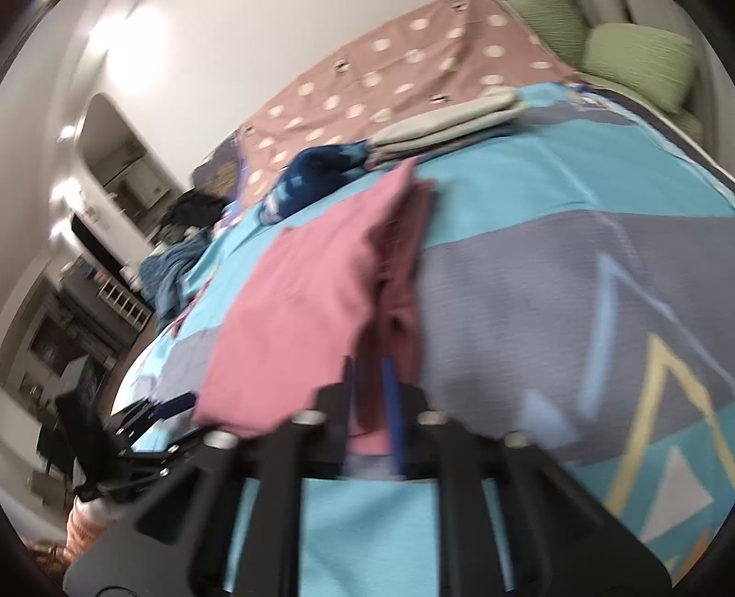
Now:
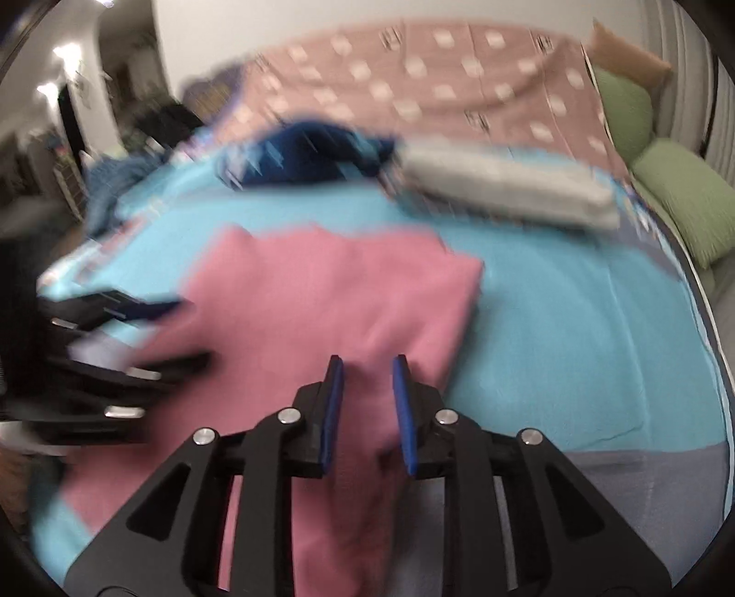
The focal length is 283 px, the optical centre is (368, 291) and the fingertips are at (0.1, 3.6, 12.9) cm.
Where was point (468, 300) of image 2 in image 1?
[426, 196]
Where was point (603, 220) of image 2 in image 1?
[515, 110]
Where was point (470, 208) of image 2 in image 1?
[425, 148]
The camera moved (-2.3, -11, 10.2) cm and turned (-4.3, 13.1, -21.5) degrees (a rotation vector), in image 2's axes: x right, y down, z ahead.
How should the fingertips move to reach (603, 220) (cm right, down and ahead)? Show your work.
In image 1: (515, 110)
Lens distortion: noticeable, but triangulation still works here
With the camera's turn undone = (515, 110) rotated by (4.3, -13.1, 21.5) degrees = (500, 153)
Disparity in x = 500 − 603 = -103 px
Pixels from centre = 500 − 368 = 132 px
Depth = (focal length × move right − pixels from centre × move ahead) ÷ disparity = (283 × (-2.3) − 132 × 10.2) ÷ (-103) = (-650.9 − 1346.4) ÷ (-103) = -1997.3 ÷ (-103) = 19.4 cm
Right of the camera ≈ 22.5 cm
Down from the camera ≈ -6.8 cm
Offset = (right, down, depth) − fingertips = (22.5, -6.8, 19.4) − (0.1, 3.6, 12.9) = (22.4, -10.4, 6.5) cm
Would the fingertips close on that exact spot? no
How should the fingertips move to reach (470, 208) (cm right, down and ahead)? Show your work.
In image 1: (425, 148)
Lens distortion: too large to triangulate
Depth by eye ≈ 23.3 cm
Right of the camera ≈ 9.1 cm
Down from the camera ≈ -7.4 cm
Offset = (right, down, depth) − fingertips = (9.1, -7.4, 23.3) − (0.1, 3.6, 12.9) = (9.0, -11.0, 10.4) cm
Would the fingertips close on that exact spot? no
